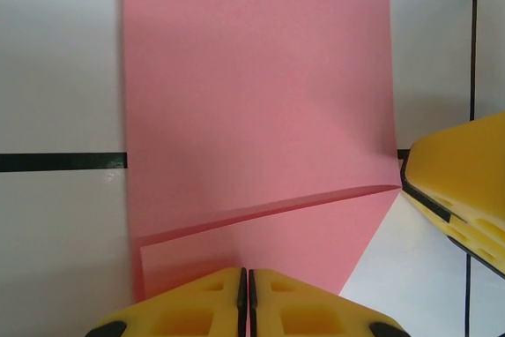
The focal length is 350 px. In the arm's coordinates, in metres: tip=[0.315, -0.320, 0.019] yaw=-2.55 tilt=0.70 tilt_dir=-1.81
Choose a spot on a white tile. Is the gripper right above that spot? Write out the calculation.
White tile: pixel (48, 270)
Spot straight below the gripper: (229, 273)
Error right in the picture ≈ -0.047 m
Error up in the picture ≈ 0.009 m
Picture right, in the arm's axes = (cos(yaw), sin(yaw)) = (cos(-2.55), sin(-2.55)) = (-0.830, -0.558)
Picture up, in the arm's axes = (-sin(yaw), cos(yaw)) = (0.558, -0.830)
Move = error right × picture right + error up × picture up = -0.047 × (-0.830, -0.558) + 0.009 × (0.558, -0.830) = (0.044, 0.019) m
Target = tip + move = (0.315, -0.320) + (0.044, 0.019) = (0.359, -0.301) m
Distance to move = √(0.044² + 0.019²) = 0.048 m
Lined up (within 0.02 m)? 0.048 ≥ 0.02, so no
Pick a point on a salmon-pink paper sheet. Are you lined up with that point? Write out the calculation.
Salmon-pink paper sheet: pixel (257, 57)
Spot straight below the gripper: (229, 273)
Error right in the picture ≈ 0.010 m
Error up in the picture ≈ 0.065 m
Picture right, in the arm's axes = (cos(yaw), sin(yaw)) = (cos(-2.55), sin(-2.55)) = (-0.830, -0.558)
Picture up, in the arm's axes = (-sin(yaw), cos(yaw)) = (0.558, -0.830)
Move = error right × picture right + error up × picture up = 0.010 × (-0.830, -0.558) + 0.065 × (0.558, -0.830) = (0.028, -0.060) m
Target = tip + move = (0.315, -0.320) + (0.028, -0.060) = (0.343, -0.380) m
Distance to move = √(0.028² + (-0.060)²) = 0.066 m
Lined up (within 0.02 m)? 0.066 ≥ 0.02, so no
